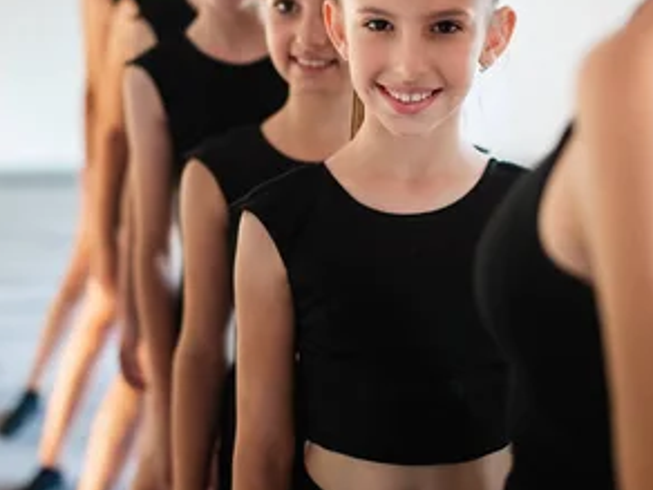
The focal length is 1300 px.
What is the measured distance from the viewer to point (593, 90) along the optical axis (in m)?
0.51

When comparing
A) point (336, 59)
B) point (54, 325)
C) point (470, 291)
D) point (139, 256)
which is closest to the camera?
point (470, 291)

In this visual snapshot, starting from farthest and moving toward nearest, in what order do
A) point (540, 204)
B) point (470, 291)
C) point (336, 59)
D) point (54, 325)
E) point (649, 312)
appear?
1. point (54, 325)
2. point (336, 59)
3. point (470, 291)
4. point (540, 204)
5. point (649, 312)

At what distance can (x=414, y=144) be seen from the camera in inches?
40.5

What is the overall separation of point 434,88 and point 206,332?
45cm

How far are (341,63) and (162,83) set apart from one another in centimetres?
46

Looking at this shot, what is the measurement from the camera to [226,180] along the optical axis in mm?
1301

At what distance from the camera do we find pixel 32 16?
5.92m

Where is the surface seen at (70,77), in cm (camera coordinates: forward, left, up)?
(599, 118, 78)

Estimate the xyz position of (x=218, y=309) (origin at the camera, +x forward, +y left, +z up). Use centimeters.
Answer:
(132, 11, -7)

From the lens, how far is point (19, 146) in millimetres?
6056

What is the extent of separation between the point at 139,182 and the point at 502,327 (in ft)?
3.64

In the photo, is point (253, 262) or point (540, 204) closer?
point (540, 204)

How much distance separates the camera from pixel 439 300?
1021 millimetres

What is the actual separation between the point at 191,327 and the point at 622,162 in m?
0.88

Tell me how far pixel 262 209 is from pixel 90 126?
174 centimetres

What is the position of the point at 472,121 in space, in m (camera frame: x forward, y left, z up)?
(1.11, -0.12, 0.10)

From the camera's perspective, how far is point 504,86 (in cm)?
135

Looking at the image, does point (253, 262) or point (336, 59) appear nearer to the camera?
point (253, 262)

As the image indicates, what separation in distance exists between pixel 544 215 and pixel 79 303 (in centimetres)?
273

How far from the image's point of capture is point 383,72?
0.97 metres

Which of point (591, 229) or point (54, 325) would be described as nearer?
point (591, 229)

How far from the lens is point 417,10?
0.96m
